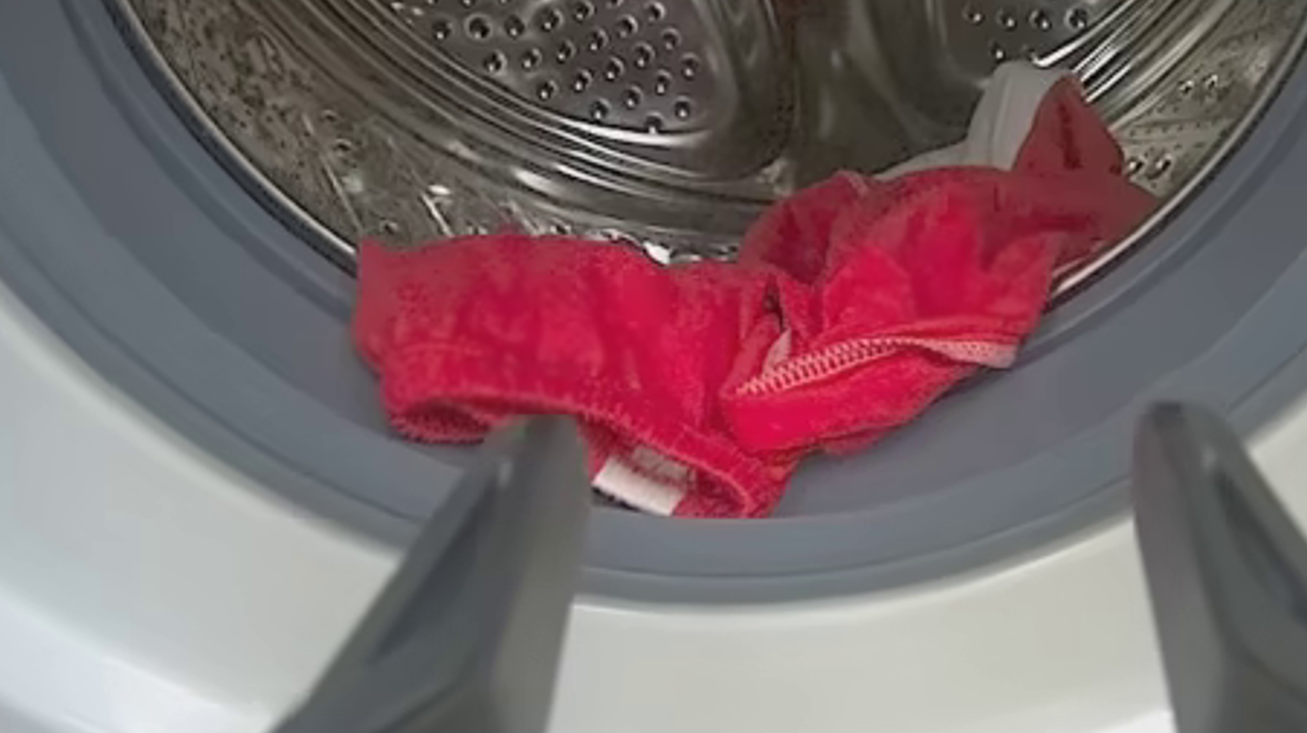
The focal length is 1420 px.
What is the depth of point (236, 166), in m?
0.355
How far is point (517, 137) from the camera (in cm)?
62.7
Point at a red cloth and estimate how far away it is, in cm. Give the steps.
Position in the image: (731, 363)
Opposite edges: (390, 418), (1082, 260)
Span in pixels = sqrt((1082 - 390)**2 + (418 - 260)**2) = 710 px
True span ~ 18.3 cm
Distance = focal length * true span / span in pixels = 1420 * 18.3 / 710 = 36.6 cm
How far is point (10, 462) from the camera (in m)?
0.305
